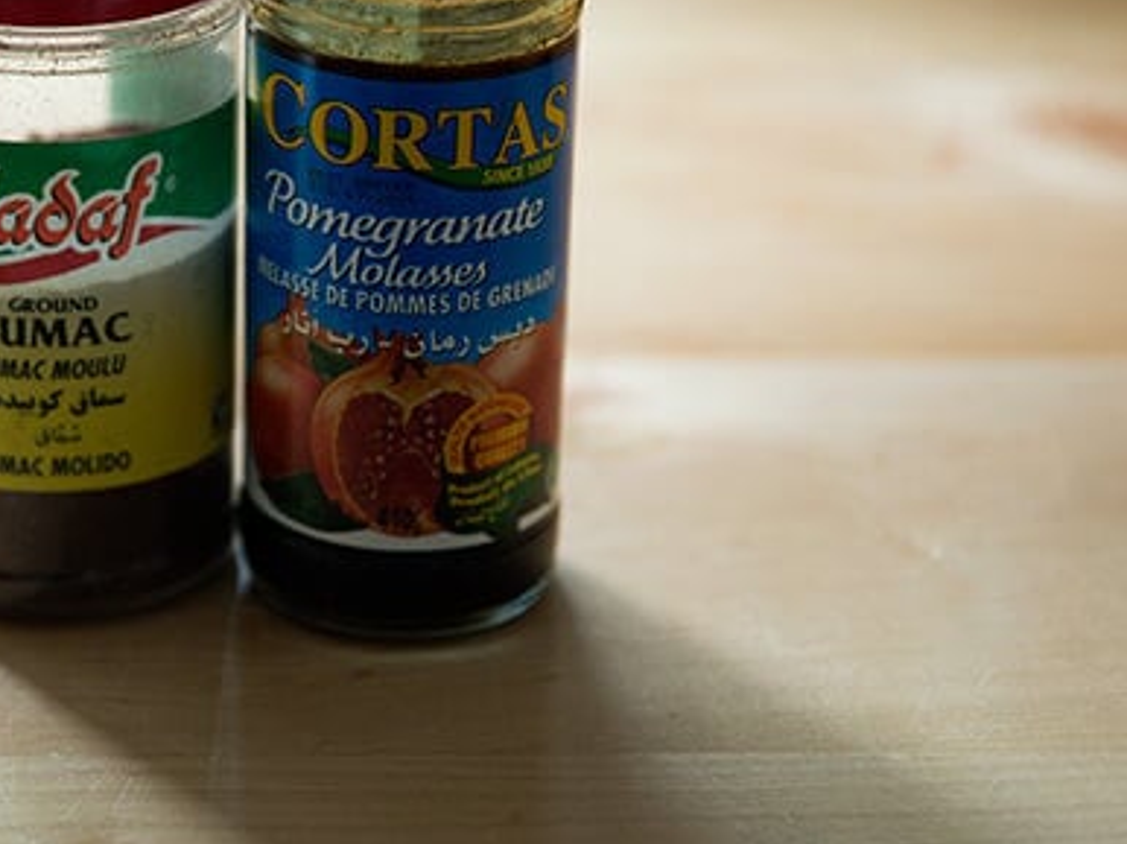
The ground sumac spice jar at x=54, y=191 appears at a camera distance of 0.726 metres.
